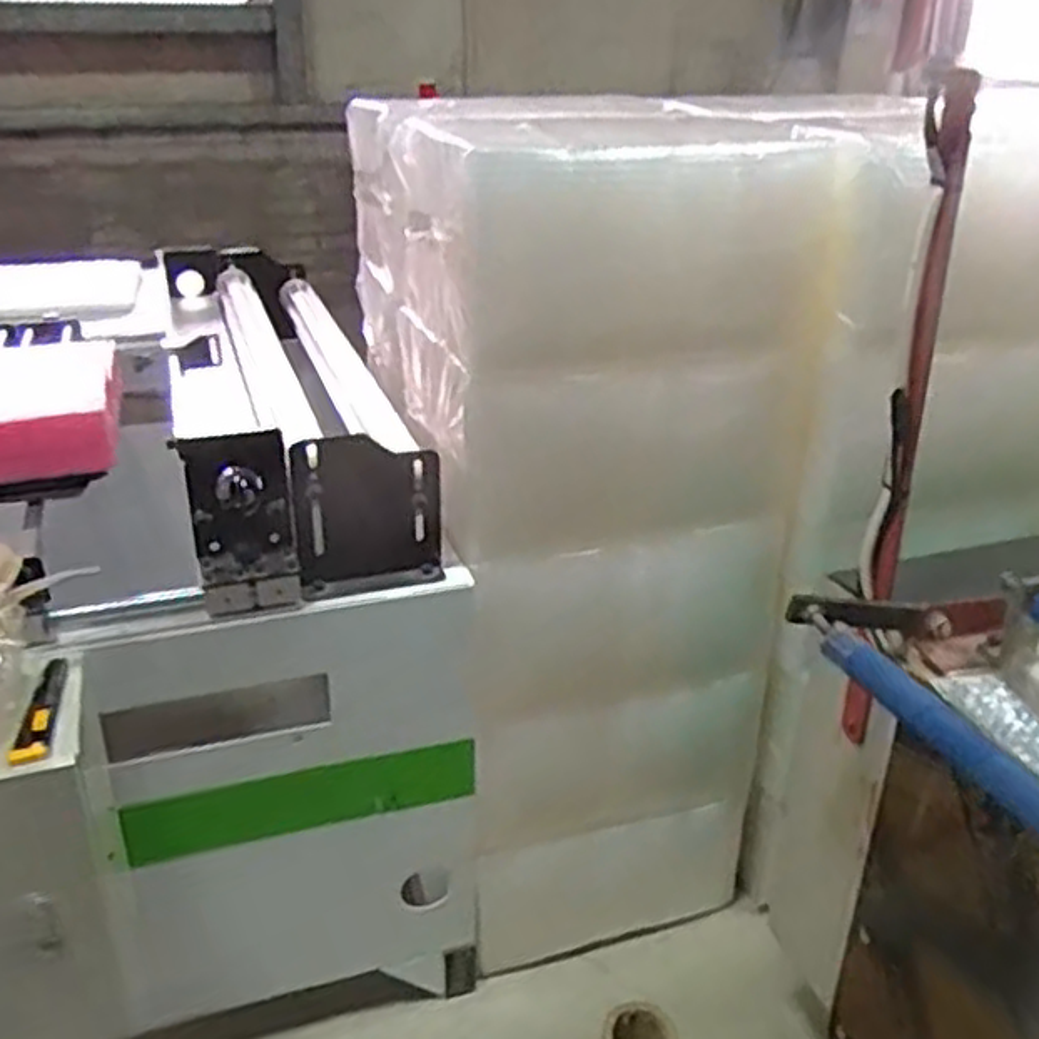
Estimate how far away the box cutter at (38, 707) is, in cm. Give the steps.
Edges: (65, 658), (22, 766)
Physical size parallel to the image plane ≈ 11.8 cm
Size in pixels = √((65 - 22)² + (766 - 658)²) = 116 px
Focal length ≈ 1000 px
Depth = focal length × physical size / size in pixels = 1000 × 11.8 / 116 = 101.7 cm
